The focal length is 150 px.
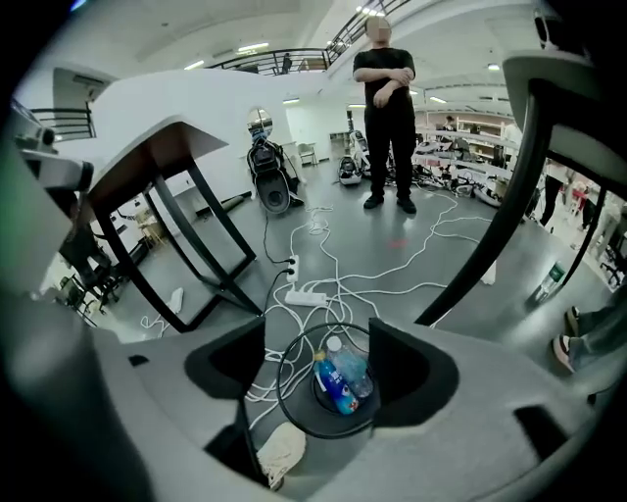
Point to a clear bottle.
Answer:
(350, 369)

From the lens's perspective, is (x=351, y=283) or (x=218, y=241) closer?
(x=351, y=283)

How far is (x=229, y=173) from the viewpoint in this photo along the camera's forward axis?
7.922 feet

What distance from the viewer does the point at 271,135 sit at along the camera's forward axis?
2308mm

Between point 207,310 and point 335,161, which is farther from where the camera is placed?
point 335,161

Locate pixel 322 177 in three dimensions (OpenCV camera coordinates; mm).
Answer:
(137, -1353, 2776)

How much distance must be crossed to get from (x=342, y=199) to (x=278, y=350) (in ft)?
5.10

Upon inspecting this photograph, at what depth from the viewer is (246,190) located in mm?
2717

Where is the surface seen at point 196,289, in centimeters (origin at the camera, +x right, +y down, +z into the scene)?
(-84.6, 30.7, 86.3)

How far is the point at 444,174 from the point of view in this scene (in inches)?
86.63

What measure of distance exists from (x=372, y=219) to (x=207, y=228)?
7.017 feet

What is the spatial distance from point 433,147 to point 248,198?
3525mm

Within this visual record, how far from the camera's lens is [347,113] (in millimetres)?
4716

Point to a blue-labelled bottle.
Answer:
[333,387]

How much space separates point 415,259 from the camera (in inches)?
29.59

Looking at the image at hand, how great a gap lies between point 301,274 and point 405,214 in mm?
1028

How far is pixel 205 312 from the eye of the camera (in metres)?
0.66

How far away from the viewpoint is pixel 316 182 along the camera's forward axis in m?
2.52

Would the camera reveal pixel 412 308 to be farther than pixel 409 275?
No
